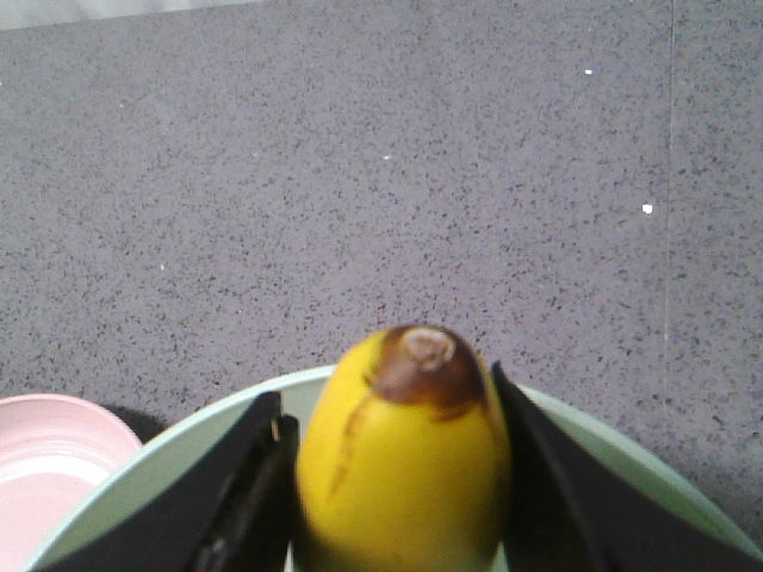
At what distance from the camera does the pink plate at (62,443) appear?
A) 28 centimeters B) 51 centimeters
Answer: A
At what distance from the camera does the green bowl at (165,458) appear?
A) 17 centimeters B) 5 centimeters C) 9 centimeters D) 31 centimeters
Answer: A
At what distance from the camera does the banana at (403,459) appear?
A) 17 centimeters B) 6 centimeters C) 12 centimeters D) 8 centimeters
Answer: D
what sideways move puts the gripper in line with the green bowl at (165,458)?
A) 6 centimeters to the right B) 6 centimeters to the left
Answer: B
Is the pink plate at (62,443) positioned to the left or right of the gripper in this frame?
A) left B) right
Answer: A
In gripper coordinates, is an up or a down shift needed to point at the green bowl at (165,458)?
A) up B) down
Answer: B
